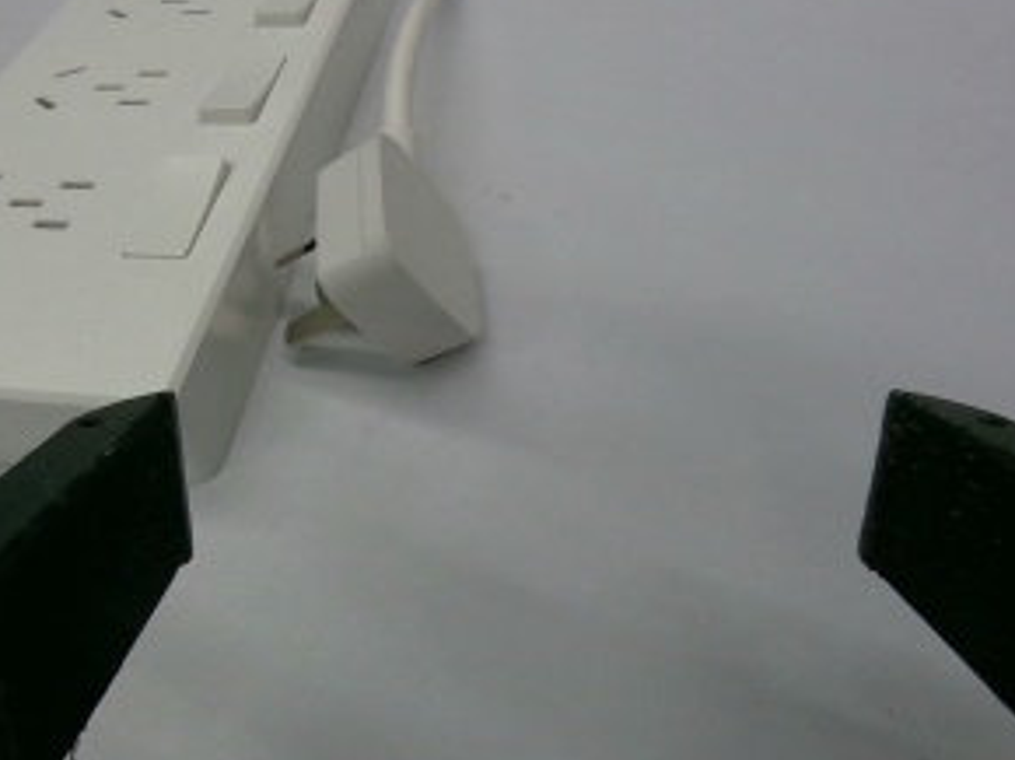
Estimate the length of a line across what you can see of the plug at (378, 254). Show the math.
Physical span ≈ 4.0 cm
Edges: (369, 142), (387, 352)
Apparent span = √((387 - 369)² + (352 - 142)²) = 211 px
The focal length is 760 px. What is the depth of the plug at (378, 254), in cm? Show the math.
Distance = focal length × physical span / apparent span = 760 × 4.0 / 211 = 14.4 cm
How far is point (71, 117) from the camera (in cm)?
18.1
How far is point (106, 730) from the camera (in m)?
0.116
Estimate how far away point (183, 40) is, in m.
0.200
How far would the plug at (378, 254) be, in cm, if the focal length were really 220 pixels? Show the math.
Distance = focal length × physical span / apparent span = 220 × 4.0 / 211 = 4.2 cm
